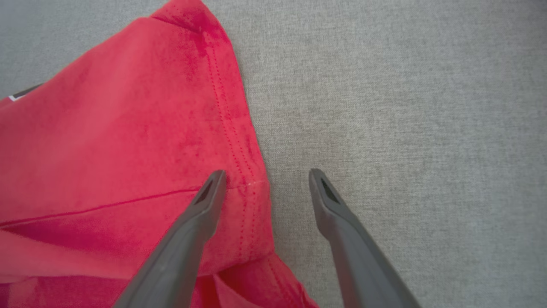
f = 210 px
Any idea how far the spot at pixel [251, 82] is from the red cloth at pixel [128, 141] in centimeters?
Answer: Roughly 8.0 centimetres
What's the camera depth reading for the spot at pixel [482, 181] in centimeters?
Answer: Roughly 10.7 centimetres
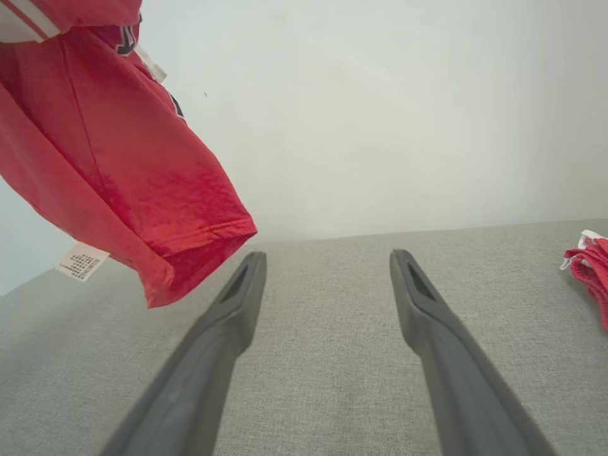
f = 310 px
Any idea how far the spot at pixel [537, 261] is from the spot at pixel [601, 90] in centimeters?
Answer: Roughly 36.0 centimetres
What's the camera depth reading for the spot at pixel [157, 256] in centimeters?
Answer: Roughly 25.9 centimetres
